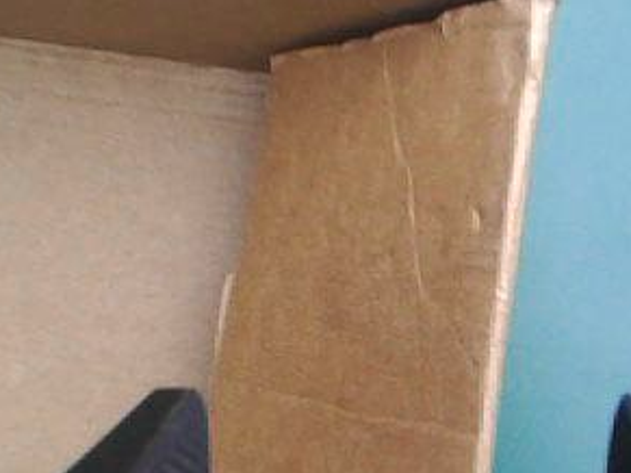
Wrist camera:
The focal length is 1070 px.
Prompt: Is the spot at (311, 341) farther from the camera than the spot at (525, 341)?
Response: no

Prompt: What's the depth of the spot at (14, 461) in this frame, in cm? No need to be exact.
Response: 30 cm

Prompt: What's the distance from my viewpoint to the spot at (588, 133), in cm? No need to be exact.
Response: 31 cm

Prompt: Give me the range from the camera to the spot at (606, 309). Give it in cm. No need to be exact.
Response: 30 cm

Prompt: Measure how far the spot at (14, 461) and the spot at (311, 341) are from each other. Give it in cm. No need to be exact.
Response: 10 cm

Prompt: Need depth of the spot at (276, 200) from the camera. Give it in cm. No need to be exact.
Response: 28 cm

